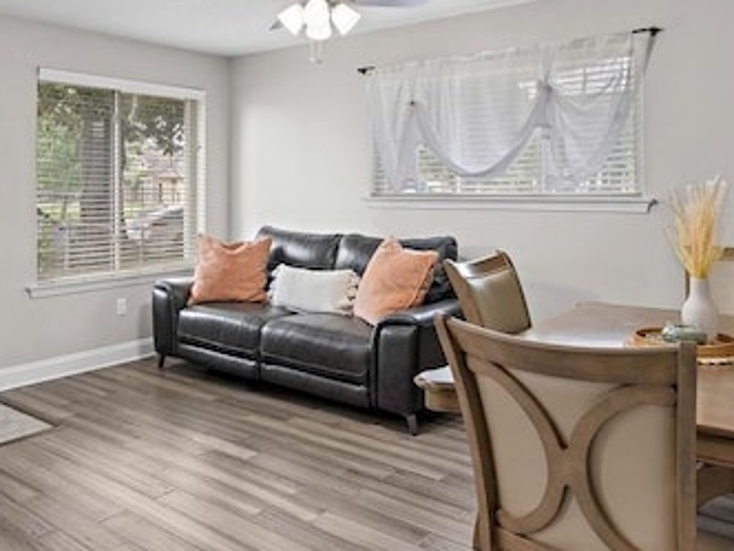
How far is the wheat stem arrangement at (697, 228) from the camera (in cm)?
230.1
